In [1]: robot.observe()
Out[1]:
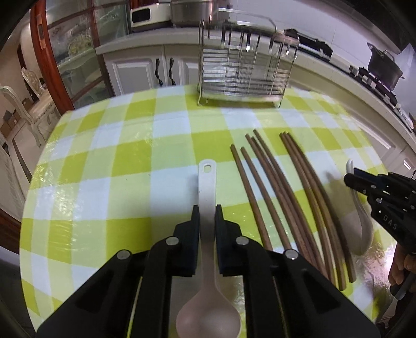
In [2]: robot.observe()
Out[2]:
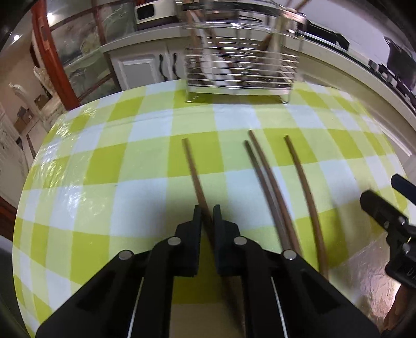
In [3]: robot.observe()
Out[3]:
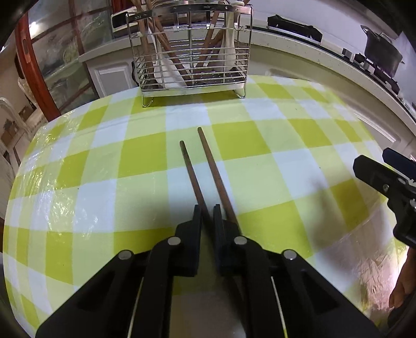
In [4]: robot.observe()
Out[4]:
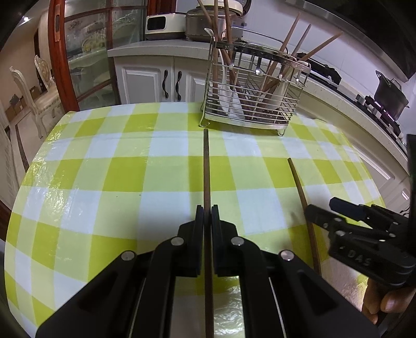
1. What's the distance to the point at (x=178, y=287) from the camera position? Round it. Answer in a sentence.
I'd say 12 centimetres.
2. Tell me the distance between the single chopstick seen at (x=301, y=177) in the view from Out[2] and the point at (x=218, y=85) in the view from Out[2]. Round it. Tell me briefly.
Approximately 15 centimetres.
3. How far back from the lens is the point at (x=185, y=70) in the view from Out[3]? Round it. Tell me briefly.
Estimated at 19 centimetres.
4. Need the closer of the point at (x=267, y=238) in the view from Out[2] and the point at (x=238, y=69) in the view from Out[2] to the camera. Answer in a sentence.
The point at (x=267, y=238) in the view from Out[2] sits closer.
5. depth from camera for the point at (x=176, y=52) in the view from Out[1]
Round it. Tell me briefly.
Roughly 45 centimetres.
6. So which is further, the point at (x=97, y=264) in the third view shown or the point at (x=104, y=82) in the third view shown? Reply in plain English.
Looks like the point at (x=104, y=82) in the third view shown.
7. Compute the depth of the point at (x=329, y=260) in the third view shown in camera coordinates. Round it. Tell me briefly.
10 centimetres, roughly.
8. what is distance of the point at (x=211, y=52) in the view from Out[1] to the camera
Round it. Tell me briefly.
19 centimetres from the camera.
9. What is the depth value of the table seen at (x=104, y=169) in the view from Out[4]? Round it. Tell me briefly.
Looks like 19 centimetres.
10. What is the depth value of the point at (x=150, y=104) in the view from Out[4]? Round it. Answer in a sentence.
It's 30 centimetres away.
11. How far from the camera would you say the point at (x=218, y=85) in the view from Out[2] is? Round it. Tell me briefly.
Around 19 centimetres.
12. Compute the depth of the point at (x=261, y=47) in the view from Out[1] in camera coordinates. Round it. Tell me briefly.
Close to 17 centimetres.
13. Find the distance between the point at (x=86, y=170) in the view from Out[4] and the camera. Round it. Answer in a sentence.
The camera is 18 centimetres from the point at (x=86, y=170) in the view from Out[4].
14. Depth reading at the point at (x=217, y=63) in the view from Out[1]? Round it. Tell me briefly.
Roughly 20 centimetres.
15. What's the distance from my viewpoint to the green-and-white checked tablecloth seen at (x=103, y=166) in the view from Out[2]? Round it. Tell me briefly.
Looks like 16 centimetres.
